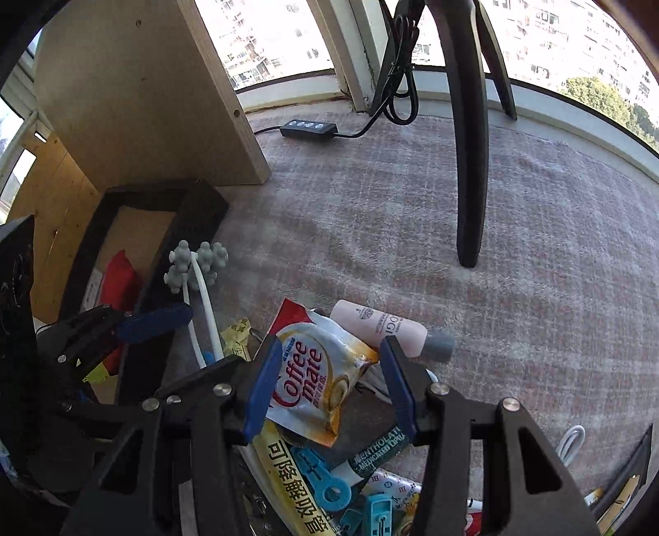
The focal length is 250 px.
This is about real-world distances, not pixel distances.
As the crow flies, the point at x=421, y=370 to the point at x=300, y=410 is 67 millimeters.
Along the camera's viewing axis, the point at x=204, y=420 is 61 millimeters out.
The point at x=434, y=397 lies at roughly 68 millimeters from the camera.
The distance of the point at x=142, y=304 from the point at x=371, y=143 is about 240 millimeters.
In the depth comparison of the point at x=300, y=410 and the point at x=371, y=143, the closer one is the point at x=300, y=410.
